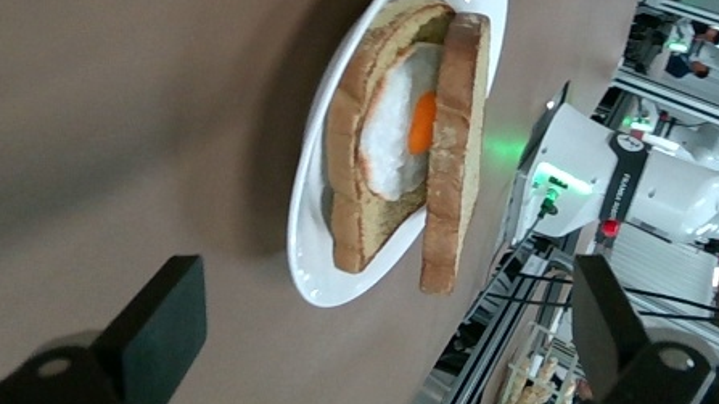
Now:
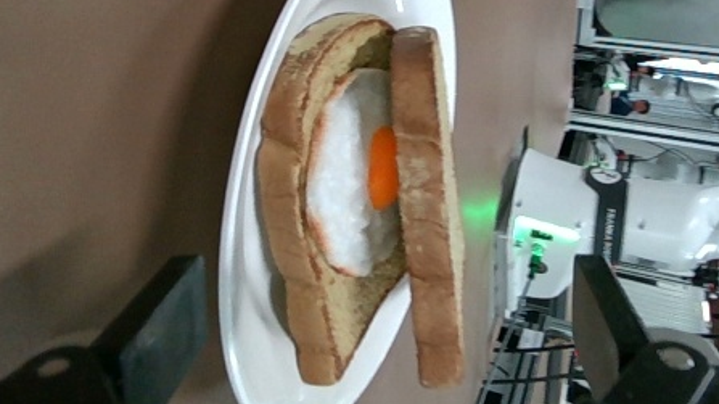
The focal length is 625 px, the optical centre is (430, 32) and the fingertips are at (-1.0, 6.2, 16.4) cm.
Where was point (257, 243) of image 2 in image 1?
[318, 162]
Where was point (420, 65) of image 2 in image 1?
[466, 54]
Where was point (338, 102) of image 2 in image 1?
[397, 69]
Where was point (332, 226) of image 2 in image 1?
[375, 163]
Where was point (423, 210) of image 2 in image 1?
[446, 166]
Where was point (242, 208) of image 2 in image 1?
[313, 137]
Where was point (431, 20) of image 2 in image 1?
[487, 8]
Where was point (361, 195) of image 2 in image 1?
[401, 143]
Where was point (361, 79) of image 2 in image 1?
[418, 52]
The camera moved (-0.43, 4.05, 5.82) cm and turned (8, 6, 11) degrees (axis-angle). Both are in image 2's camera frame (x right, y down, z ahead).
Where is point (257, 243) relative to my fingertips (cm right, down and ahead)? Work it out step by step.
Match in image 1: (318, 162)
Lens distortion: small
Without the rotation = (318, 162) rotated by (-8, -6, -11) degrees = (281, 287)
Parallax in y = 287 − 243 = 44 px
Pixels from centre = 287 − 32 = 255 px
Depth = (focal length × move down − pixels from centre × move ahead) / parallax = (625 × 4.05 − 255 × 5.82) / 44 = (2531.25 − 1484.1) / 44 = 1047.15 / 44 = 23.8 cm
Right of the camera = (x − centre x) × depth / focal length = (257 − 430) × 23.8 / 625 = -6.6 cm
Down from the camera = (y − centre y) × depth / focal length = (243 − 32) × 23.8 / 625 = 8.0 cm
Offset = (right, down, depth) − fingertips = (-6.6, 8.0, 23.8) − (-1.0, 6.2, 16.4) = (-5.6, 1.8, 7.4) cm
If I closed now, would that point be between the fingertips? no
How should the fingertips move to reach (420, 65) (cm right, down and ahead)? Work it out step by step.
Match in image 1: (466, 54)
Lens distortion: small
Without the rotation = (466, 54) rotated by (-8, -6, -11) degrees = (413, 141)
Parallax in y = 141 − 65 = 76 px
Pixels from centre = 141 − 32 = 109 px
Depth = (focal length × move down − pixels from centre × move ahead) / parallax = (625 × 4.05 − 109 × 5.82) / 76 = (2531.25 − 634.38) / 76 = 1896.87 / 76 = 25.0 cm
Right of the camera = (x − centre x) × depth / focal length = (420 − 430) × 25.0 / 625 = -0.4 cm
Down from the camera = (y − centre y) × depth / focal length = (65 − 32) × 25.0 / 625 = 1.3 cm
Offset = (right, down, depth) − fingertips = (-0.4, 1.3, 25.0) − (-1.0, 6.2, 16.4) = (0.6, -4.9, 8.6) cm
If I closed now, would that point be between the fingertips? no
